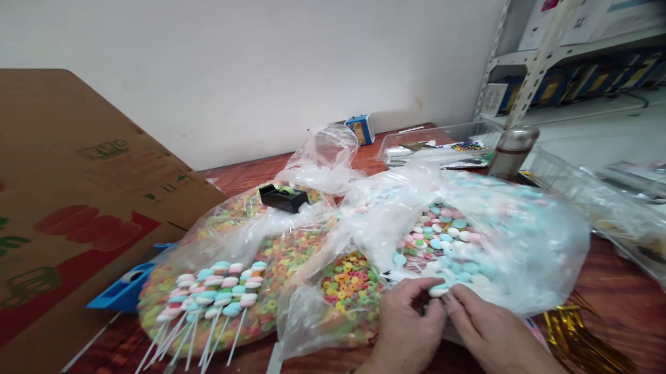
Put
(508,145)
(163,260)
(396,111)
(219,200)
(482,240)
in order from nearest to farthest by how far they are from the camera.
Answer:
(482,240) < (508,145) < (163,260) < (219,200) < (396,111)

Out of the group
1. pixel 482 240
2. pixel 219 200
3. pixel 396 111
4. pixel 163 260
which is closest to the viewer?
pixel 482 240

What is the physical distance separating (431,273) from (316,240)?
254 mm

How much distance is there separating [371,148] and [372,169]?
0.241m

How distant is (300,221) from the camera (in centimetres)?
40.2

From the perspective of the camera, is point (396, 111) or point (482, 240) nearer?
point (482, 240)

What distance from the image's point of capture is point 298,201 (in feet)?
1.446

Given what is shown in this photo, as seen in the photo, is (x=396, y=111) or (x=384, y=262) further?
(x=396, y=111)

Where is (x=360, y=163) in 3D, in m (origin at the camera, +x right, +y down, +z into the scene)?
(0.135, -0.153, 0.796)

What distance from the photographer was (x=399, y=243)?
1.246 ft

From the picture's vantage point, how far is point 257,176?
39.63 inches

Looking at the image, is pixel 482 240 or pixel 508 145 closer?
pixel 482 240

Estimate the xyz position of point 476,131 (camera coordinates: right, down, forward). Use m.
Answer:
(0.554, -0.285, 0.615)

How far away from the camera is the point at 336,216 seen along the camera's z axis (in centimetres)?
45.8

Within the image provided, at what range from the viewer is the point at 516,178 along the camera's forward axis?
0.453m

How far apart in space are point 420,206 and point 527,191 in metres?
0.244

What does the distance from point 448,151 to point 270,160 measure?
1075 millimetres

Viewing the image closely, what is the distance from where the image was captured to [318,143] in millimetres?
645

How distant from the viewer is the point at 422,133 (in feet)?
2.389

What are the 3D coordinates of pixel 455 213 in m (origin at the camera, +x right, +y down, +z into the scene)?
(0.283, 0.080, 0.369)

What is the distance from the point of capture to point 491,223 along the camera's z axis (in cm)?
30.7

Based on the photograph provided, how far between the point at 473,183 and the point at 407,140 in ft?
1.411

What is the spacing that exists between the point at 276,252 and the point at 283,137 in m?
1.125
